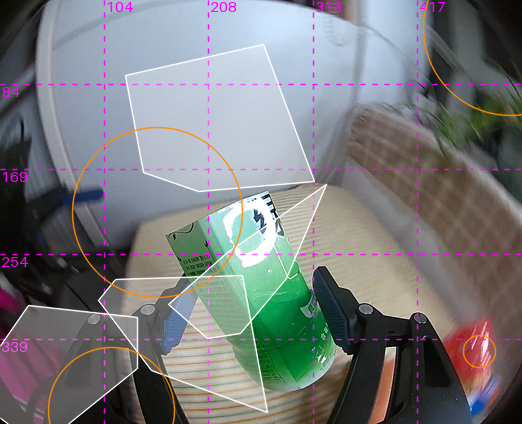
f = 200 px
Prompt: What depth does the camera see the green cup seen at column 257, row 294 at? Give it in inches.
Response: ~3 inches

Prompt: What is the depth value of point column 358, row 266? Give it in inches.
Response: ~11 inches

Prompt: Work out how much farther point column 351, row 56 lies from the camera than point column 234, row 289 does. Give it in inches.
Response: ~8 inches

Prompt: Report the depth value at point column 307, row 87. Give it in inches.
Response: ~13 inches

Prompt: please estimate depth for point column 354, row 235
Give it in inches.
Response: ~13 inches

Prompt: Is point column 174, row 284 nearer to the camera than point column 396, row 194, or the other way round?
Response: Point column 174, row 284

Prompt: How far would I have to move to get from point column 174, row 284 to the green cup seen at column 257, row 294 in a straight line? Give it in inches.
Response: ~8 inches

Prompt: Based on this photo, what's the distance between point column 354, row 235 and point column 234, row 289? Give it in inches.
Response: ~12 inches

